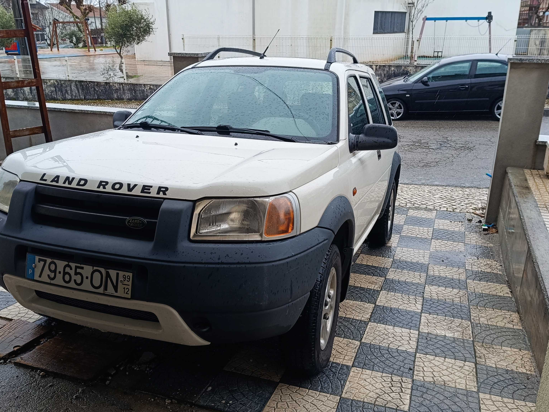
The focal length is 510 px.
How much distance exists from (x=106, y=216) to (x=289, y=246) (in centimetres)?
90

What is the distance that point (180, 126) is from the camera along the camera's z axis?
3.47 meters

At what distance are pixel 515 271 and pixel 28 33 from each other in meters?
6.10

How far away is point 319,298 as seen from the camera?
9.04ft

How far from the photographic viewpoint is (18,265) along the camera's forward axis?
2.54 metres

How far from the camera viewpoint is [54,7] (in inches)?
2411

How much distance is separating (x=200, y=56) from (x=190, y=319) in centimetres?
534

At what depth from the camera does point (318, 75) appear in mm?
3775

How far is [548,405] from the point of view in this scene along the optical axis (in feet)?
6.01

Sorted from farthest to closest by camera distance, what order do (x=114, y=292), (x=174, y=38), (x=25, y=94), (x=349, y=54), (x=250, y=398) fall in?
(x=174, y=38) > (x=25, y=94) > (x=349, y=54) > (x=250, y=398) > (x=114, y=292)

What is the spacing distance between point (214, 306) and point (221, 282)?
0.41ft

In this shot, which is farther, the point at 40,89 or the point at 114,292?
the point at 40,89

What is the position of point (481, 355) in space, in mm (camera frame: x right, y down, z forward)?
(1366, 984, 3366)

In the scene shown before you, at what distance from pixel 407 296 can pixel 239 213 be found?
7.58 feet

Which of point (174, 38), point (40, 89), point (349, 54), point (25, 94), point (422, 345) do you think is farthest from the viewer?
point (174, 38)

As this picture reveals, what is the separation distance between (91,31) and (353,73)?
188 feet

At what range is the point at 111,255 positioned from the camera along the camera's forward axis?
7.74 ft

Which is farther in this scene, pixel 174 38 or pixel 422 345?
pixel 174 38

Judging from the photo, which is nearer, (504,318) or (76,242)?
(76,242)

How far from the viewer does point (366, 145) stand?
11.3 feet

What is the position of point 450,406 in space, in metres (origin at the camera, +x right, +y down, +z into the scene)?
(0.98, 1.11, 2.83)

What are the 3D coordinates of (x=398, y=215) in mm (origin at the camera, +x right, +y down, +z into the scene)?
(1570, 117, 6467)

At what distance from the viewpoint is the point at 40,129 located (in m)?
6.67
